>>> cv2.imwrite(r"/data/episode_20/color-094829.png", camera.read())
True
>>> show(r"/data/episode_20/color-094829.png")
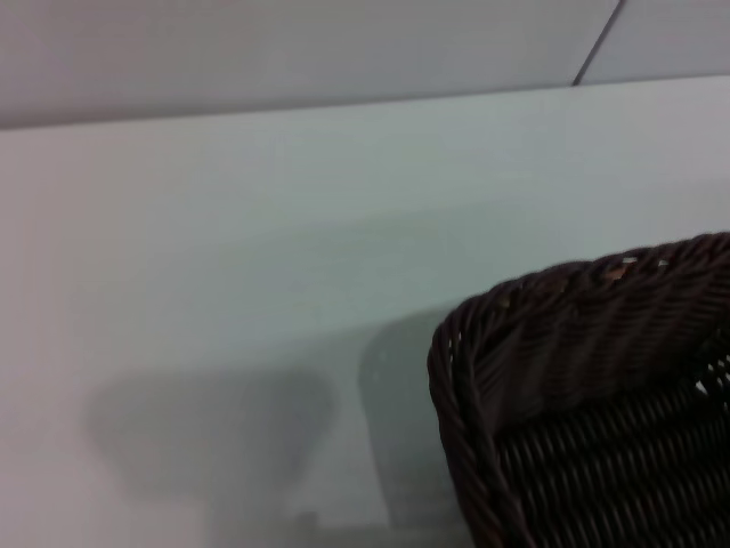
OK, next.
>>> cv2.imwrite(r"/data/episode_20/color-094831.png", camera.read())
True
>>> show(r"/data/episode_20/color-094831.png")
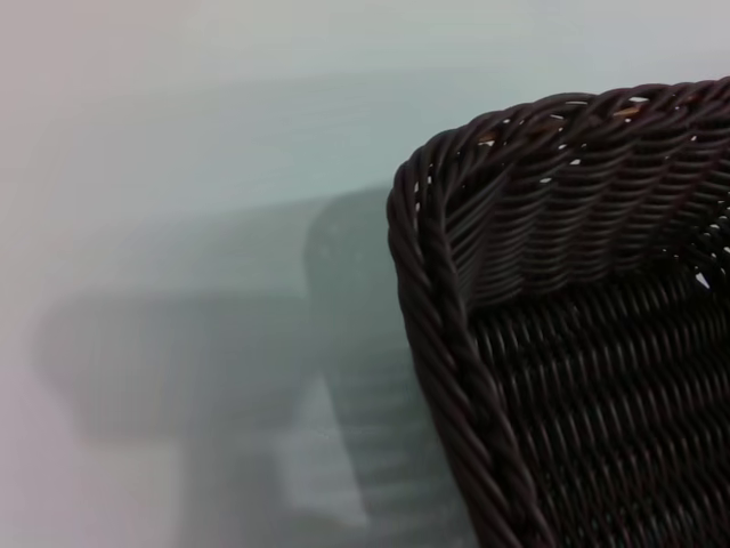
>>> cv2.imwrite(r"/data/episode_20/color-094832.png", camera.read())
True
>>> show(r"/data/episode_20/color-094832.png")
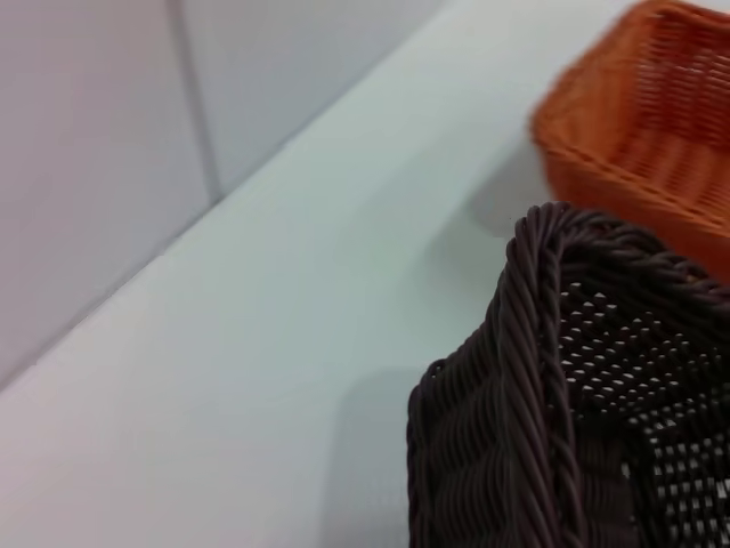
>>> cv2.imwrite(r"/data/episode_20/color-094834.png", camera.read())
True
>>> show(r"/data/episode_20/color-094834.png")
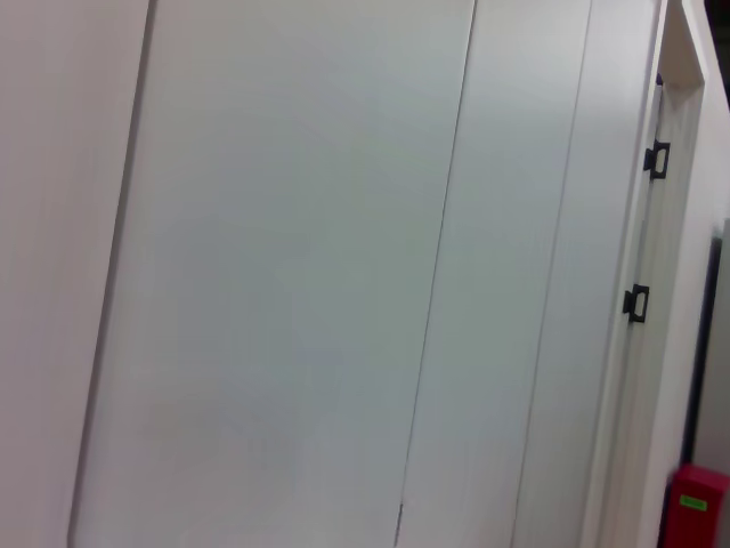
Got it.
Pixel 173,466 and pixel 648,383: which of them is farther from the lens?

pixel 648,383

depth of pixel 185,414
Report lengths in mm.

435

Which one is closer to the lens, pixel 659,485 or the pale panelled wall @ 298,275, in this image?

pale panelled wall @ 298,275

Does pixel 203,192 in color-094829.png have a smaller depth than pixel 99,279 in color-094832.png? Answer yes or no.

Yes

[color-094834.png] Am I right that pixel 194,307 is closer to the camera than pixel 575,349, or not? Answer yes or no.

Yes

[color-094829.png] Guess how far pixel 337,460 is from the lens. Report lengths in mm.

345

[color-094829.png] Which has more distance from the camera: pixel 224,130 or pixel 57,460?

pixel 224,130

